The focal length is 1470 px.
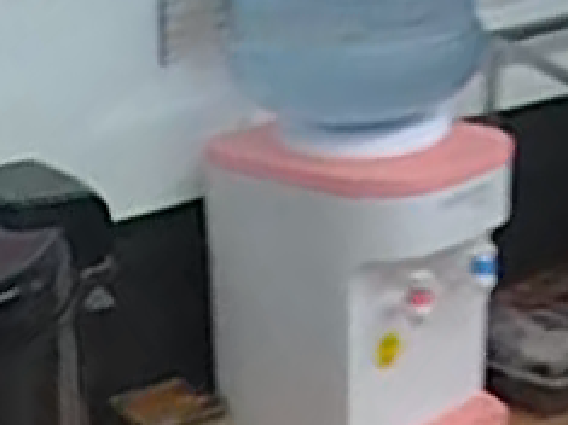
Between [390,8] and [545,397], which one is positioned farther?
[545,397]

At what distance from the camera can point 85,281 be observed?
3.696 feet

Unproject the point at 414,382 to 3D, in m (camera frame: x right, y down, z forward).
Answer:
(0.138, 0.180, 1.562)

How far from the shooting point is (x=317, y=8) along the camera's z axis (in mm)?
1524

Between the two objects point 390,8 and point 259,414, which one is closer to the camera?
point 390,8

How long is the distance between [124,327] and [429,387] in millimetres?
357

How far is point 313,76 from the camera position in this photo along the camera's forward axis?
5.121 ft

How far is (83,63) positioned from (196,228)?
231 mm

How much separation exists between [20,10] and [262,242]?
351 mm

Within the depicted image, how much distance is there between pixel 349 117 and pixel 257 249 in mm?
174

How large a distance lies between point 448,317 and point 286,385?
19.5 cm

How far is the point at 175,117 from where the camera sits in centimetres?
160.0

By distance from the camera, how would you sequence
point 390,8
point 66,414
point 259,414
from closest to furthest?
1. point 66,414
2. point 390,8
3. point 259,414

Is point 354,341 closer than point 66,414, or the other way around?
point 66,414

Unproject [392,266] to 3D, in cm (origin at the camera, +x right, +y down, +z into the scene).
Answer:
(11.1, 5.6, 150.9)

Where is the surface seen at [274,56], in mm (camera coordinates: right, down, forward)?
(-10, -167, 1565)

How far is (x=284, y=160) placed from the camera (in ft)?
5.282

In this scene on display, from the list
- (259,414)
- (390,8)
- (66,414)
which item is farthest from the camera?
(259,414)

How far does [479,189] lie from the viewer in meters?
1.518

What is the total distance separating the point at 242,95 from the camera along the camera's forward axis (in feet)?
5.196

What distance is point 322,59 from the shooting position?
155.4 cm

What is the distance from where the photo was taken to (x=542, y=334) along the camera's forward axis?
5.742ft

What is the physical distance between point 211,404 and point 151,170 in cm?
26.7
